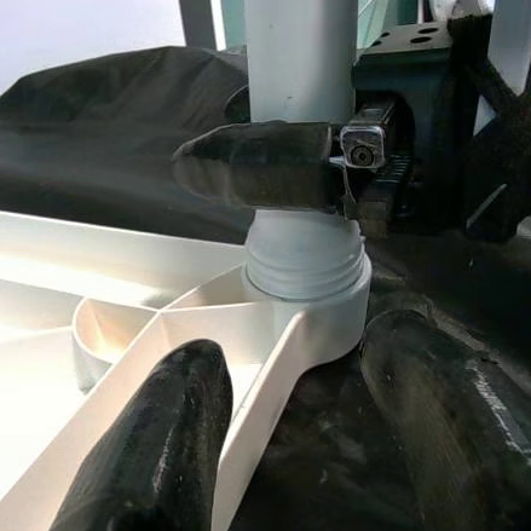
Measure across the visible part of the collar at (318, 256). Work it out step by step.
Actual size ≈ 4.8 cm
Opposite edges: (247, 255), (365, 258)
Size in the image = √((365 − 247)² + (258 − 255)²) = 118 px
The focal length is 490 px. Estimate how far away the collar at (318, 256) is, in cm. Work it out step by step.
Depth = focal length × actual size / size in the image = 490 × 4.8 / 118 = 19.9 cm
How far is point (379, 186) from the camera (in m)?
0.142
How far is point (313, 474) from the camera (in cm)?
17.2
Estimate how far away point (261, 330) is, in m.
0.200
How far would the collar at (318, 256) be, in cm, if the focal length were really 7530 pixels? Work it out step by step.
Depth = focal length × actual size / size in the image = 7530 × 4.8 / 118 = 306.3 cm
